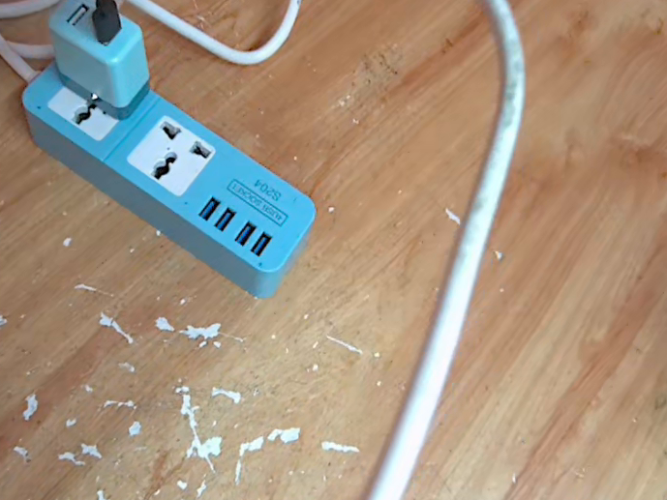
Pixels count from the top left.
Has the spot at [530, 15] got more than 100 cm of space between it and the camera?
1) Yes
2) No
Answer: 2
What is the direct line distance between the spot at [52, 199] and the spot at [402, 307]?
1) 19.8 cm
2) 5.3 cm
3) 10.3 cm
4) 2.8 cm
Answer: 1
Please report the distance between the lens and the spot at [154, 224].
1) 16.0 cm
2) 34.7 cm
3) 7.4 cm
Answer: 2
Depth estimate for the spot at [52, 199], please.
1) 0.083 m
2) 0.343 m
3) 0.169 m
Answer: 2
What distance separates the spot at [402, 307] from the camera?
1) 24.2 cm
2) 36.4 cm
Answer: 2
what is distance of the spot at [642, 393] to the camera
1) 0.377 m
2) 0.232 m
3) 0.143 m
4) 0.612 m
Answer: 1
